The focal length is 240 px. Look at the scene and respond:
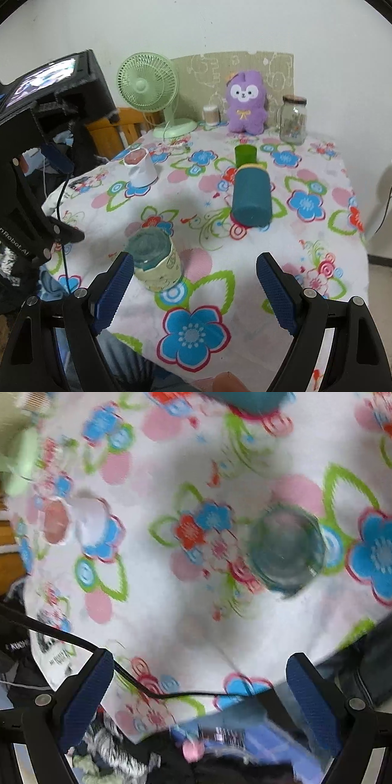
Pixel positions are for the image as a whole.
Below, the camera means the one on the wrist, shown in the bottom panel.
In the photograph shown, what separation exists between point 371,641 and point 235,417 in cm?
33.9

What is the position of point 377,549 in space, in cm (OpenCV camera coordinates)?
(16.5, -3.5, 16.6)

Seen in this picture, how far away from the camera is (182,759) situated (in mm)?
593

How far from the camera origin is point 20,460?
1.133 feet

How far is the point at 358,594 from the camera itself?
18.0cm

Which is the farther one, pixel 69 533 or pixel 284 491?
pixel 69 533

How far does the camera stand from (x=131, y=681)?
0.306m

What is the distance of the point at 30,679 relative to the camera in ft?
2.428

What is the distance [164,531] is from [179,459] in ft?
0.270

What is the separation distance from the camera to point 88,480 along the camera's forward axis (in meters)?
0.285

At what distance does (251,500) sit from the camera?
20.7 centimetres

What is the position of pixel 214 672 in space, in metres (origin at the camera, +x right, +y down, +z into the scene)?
(0.021, 0.096, 0.254)

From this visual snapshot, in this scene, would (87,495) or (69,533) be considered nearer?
(69,533)

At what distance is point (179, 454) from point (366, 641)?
0.350m

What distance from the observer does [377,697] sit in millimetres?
259

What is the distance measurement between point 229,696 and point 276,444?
0.273 m

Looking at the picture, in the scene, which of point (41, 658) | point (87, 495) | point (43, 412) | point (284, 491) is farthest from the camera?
point (41, 658)

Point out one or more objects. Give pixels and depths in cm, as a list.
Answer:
- cup [288,548]: 14.7 cm
